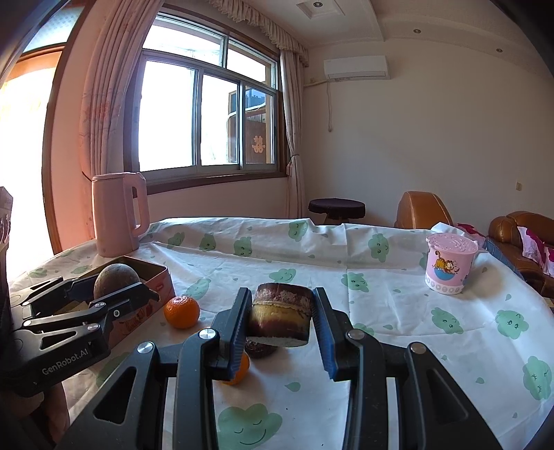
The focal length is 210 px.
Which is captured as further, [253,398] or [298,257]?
[298,257]

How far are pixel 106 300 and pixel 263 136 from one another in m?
2.410

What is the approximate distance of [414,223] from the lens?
105.9cm

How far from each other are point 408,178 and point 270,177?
1543 mm

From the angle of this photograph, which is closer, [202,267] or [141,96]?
[202,267]

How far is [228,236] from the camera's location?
47.3 centimetres

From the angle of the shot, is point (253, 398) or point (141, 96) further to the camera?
point (141, 96)

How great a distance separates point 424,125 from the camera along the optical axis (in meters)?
1.700

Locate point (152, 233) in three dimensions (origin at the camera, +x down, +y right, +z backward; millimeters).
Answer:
(-13, -360, -525)

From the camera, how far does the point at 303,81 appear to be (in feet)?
7.153

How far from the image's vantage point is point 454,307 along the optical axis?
23.5 centimetres

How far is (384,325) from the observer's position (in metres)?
0.229

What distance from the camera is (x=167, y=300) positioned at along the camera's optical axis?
28.3 cm

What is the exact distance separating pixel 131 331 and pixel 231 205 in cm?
164.4

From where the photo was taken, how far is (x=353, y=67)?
177.6 cm

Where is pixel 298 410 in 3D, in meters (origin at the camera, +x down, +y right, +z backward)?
(0.144, 0.016, -0.135)

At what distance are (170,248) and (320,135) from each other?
7.951 feet

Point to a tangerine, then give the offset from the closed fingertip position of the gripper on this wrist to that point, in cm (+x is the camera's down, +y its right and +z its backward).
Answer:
[181, 311], offset (5.1, -11.8, -9.6)
